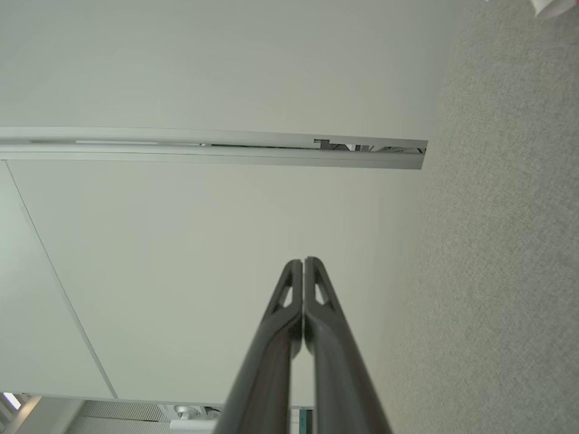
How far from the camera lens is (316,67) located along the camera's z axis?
544mm

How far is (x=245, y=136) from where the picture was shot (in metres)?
0.606

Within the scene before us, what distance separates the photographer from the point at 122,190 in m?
0.646

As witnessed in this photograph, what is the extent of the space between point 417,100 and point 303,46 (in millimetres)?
241

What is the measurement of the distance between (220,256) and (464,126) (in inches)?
23.50

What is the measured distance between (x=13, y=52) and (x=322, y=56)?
0.567 metres

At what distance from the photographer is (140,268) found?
749 mm

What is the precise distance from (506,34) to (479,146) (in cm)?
8.5

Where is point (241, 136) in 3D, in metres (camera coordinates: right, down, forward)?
(-0.097, -0.163, 0.606)

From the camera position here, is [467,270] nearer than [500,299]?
No

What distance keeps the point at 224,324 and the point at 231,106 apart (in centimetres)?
58.9

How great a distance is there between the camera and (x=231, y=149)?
2.014 ft

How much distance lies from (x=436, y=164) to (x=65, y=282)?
0.900 metres

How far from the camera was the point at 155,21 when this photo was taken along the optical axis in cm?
51.3

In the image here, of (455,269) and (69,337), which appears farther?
(69,337)

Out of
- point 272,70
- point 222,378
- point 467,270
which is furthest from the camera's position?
point 222,378

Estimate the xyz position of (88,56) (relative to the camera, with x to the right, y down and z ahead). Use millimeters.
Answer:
(-365, -291, 538)

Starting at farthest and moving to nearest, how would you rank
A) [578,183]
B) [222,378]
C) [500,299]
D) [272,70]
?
1. [222,378]
2. [272,70]
3. [500,299]
4. [578,183]

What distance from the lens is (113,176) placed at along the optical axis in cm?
63.1

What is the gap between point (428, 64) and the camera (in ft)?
1.753

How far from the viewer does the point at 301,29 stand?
1.692ft

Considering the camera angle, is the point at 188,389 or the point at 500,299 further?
the point at 188,389

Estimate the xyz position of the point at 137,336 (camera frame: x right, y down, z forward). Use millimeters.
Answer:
(-442, 348, 878)
